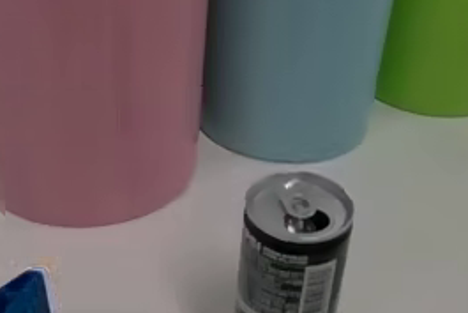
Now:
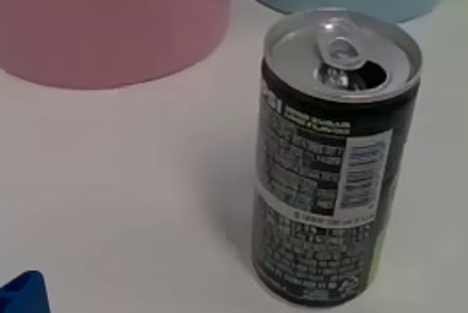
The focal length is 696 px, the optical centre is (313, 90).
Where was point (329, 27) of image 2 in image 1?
[288, 186]
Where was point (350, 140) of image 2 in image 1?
[308, 268]
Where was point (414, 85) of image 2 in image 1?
[349, 227]
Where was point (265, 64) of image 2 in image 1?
[247, 216]
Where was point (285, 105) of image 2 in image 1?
[263, 246]
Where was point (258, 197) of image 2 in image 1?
[240, 311]
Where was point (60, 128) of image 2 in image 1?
[67, 261]
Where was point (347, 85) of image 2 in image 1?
[303, 228]
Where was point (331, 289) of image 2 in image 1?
out of view
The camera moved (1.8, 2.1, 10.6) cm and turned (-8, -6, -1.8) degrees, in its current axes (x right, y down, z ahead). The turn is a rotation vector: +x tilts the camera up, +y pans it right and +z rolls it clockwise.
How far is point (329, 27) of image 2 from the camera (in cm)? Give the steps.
Same point in image 1: (288, 186)
Lens distortion: small
Corrected for the turn = (288, 186) rotated by (8, 6, 1.8) degrees = (360, 89)
Disparity in y = 89 - 27 = 62 px
Pixels from centre = 89 - 90 = -1 px
Depth = (focal length * move down - pixels from centre * move ahead) / disparity = (696 * 2.1 - (-1) * 10.6) / 62 = (1461.6 - (-10.6)) / 62 = 1472.2 / 62 = 23.7 cm
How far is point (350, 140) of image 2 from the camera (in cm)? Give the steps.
Same point in image 1: (308, 268)
Lens distortion: small
Corrected for the turn = (308, 268) rotated by (8, 6, 1.8) degrees = (376, 169)
Disparity in y = 169 - 140 = 29 px
Pixels from centre = 169 - 90 = 79 px
Depth = (focal length * move down - pixels from centre * move ahead) / disparity = (696 * 2.1 - 79 * 10.6) / 29 = (1461.6 - 837.4) / 29 = 624.2 / 29 = 21.5 cm
